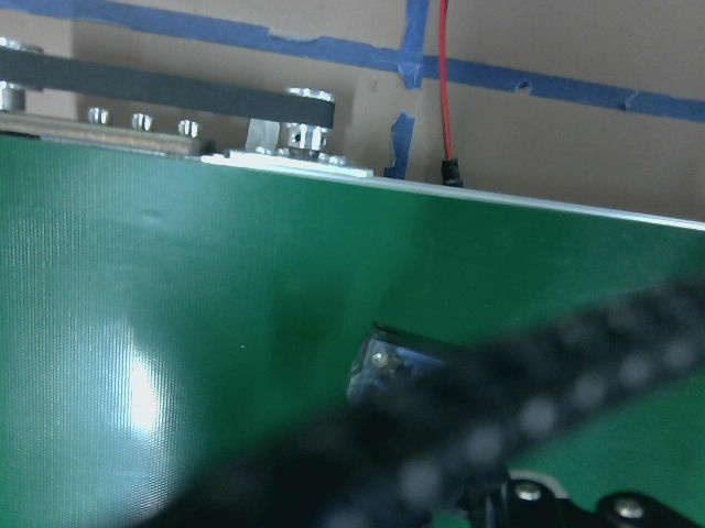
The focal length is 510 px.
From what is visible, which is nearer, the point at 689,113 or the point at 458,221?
the point at 458,221

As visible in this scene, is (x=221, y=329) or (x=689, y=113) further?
(x=689, y=113)

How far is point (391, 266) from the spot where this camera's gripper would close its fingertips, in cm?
5.9

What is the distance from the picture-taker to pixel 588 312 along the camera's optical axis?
0.174 m

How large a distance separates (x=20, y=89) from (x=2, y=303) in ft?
0.228

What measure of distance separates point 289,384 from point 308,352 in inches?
0.56

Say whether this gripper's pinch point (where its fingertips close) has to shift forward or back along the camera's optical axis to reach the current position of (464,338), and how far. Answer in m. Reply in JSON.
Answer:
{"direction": "forward", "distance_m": 0.023}

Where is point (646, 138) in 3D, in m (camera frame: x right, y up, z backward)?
(0.138, 0.061, -0.243)

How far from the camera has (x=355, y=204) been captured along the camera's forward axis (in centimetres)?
16.9

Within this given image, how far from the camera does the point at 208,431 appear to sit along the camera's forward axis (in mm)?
186

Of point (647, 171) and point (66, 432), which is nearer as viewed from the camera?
point (66, 432)

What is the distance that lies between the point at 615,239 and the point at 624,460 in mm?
91

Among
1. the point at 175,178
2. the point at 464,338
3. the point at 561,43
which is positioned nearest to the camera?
the point at 175,178

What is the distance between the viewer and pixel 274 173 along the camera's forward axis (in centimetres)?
16.4

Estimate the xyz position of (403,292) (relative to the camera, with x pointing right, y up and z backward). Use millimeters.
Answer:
(17, -9, -178)

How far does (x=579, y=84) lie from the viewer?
0.769 ft

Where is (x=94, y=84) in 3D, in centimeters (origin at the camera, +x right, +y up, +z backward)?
(-8.3, 5.8, -16.2)

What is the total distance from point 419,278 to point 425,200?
0.027 metres

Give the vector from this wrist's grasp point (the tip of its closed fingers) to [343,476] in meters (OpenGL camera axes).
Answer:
(-0.016, 0.002, 0.026)

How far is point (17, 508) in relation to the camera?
188 mm

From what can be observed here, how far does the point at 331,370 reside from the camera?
0.600ft

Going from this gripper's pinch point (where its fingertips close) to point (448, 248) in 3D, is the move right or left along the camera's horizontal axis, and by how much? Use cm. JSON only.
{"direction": "right", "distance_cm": 1.9}

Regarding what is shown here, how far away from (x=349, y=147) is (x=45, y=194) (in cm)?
12.4

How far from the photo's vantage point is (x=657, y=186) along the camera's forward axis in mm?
249

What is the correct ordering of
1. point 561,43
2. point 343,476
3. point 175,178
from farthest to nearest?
1. point 561,43
2. point 175,178
3. point 343,476

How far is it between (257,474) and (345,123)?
6.32 inches

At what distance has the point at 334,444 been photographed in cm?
14.0
